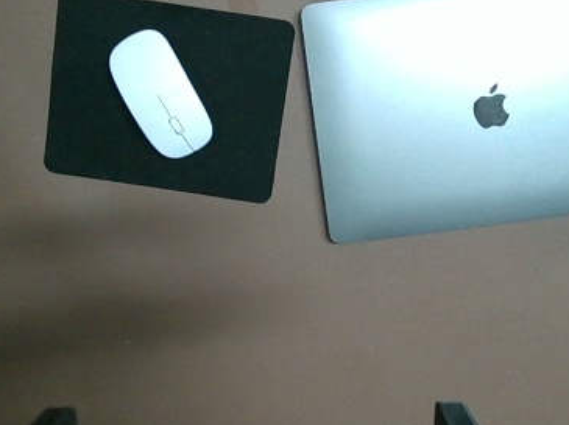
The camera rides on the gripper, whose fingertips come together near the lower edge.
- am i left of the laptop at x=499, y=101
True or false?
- True
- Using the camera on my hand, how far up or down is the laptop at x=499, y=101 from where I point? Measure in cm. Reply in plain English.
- Viewed through the wrist-mounted camera, the laptop at x=499, y=101 is displaced vertically from the gripper's boresight by 10.7 cm up.
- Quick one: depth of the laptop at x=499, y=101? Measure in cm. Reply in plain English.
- The laptop at x=499, y=101 is at a depth of 52.3 cm.
